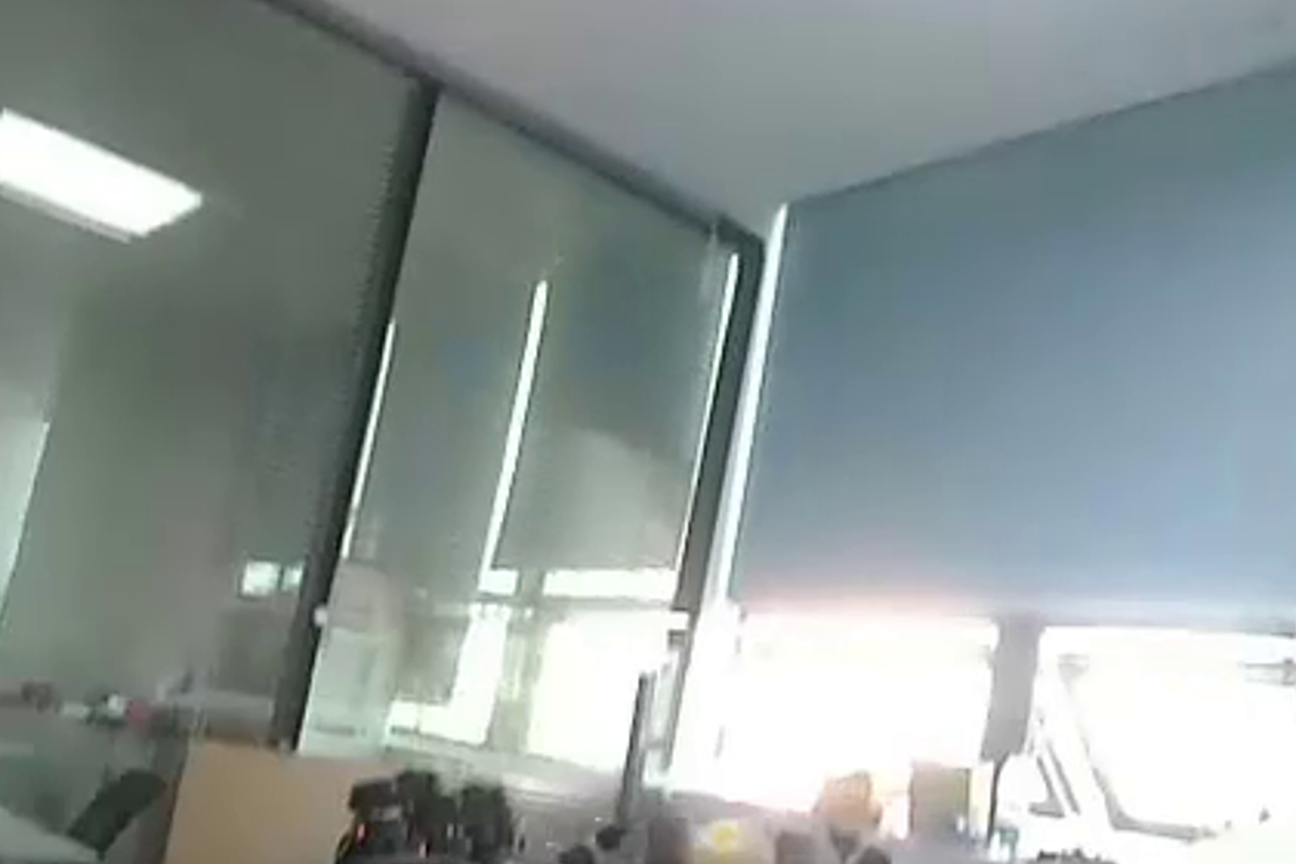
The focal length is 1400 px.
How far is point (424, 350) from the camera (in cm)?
296.5
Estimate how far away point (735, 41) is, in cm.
271.4
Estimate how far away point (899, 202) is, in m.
3.067
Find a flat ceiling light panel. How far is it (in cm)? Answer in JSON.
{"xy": [75, 174], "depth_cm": 254.0}
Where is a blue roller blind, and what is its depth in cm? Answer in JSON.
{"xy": [1121, 340], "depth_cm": 259.1}
